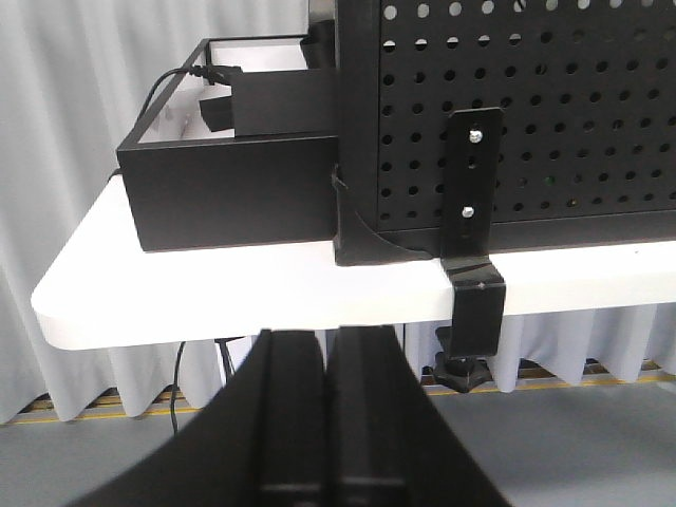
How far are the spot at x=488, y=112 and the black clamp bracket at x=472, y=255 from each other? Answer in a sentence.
The straight-line distance between the spot at x=488, y=112 and the black clamp bracket at x=472, y=255 is 8.7 cm.
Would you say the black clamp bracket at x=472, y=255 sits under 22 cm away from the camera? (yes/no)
No
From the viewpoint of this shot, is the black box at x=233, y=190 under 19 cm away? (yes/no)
No
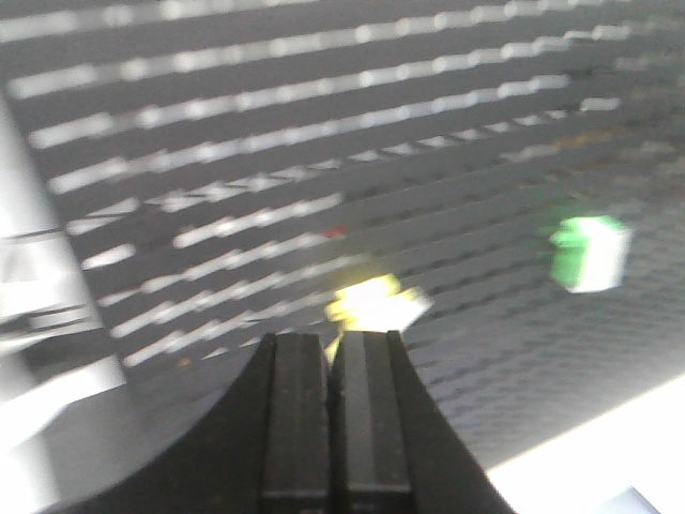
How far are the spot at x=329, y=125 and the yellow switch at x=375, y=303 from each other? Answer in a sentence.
The straight-line distance between the spot at x=329, y=125 and the yellow switch at x=375, y=303 is 8.7 cm.
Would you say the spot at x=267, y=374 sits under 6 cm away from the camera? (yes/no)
No
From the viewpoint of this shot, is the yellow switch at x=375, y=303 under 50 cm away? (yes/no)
Yes
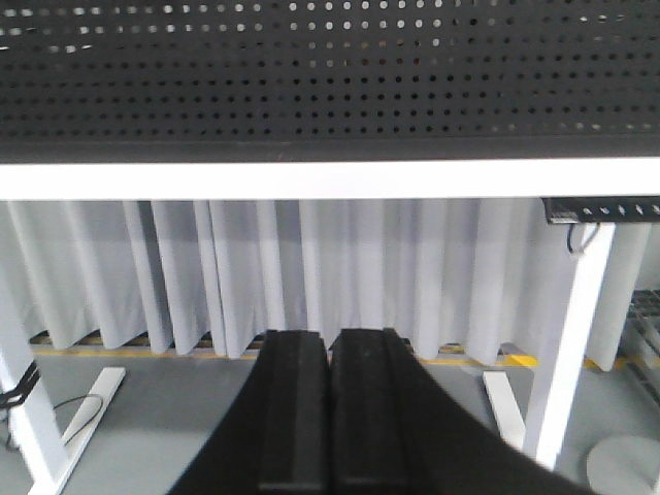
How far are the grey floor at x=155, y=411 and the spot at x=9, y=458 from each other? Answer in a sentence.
The straight-line distance between the grey floor at x=155, y=411 and the spot at x=9, y=458 is 33.7 cm.
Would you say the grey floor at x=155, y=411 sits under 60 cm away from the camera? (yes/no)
No
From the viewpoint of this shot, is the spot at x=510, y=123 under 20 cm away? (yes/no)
No
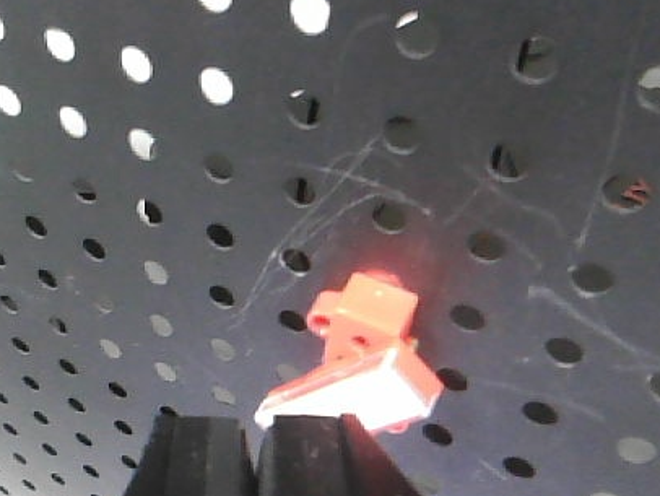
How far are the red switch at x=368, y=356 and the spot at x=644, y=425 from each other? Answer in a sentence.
The straight-line distance between the red switch at x=368, y=356 and the spot at x=644, y=425 is 5.1 cm.
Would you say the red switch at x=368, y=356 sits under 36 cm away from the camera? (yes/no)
Yes
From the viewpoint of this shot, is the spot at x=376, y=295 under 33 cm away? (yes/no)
Yes
